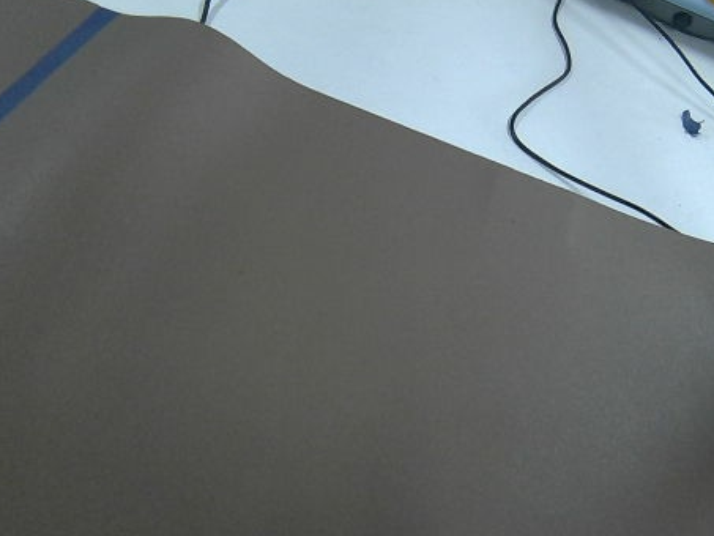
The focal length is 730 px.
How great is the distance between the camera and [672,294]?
1.044 feet

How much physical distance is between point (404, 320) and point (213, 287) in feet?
0.239

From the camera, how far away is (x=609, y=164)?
54.1 cm

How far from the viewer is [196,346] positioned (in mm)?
259

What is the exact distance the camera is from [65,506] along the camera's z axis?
217 mm

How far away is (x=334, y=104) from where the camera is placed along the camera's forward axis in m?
0.357

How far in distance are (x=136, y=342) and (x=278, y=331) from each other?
4.9 centimetres

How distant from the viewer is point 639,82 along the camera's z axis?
0.618 meters

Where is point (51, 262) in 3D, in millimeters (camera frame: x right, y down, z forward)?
(-109, -2, 271)

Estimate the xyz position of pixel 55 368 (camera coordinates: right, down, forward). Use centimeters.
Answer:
(-9.8, 3.3, 24.4)

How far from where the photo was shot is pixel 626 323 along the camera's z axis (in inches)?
11.91

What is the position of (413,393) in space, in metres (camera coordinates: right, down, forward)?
(0.021, 0.045, 0.262)

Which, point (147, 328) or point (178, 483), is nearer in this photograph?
point (178, 483)

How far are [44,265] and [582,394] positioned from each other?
20.4cm

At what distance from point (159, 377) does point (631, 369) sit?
0.592ft

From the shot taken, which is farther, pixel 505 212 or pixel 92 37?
pixel 92 37

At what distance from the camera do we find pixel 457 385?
268 millimetres

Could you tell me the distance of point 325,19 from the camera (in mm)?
588

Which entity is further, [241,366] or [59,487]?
[241,366]

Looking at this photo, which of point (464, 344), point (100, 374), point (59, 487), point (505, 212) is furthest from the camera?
point (505, 212)

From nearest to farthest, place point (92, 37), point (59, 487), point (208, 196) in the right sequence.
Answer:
point (59, 487) < point (208, 196) < point (92, 37)

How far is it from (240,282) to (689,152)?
43.3 centimetres

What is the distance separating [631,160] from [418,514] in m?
0.401
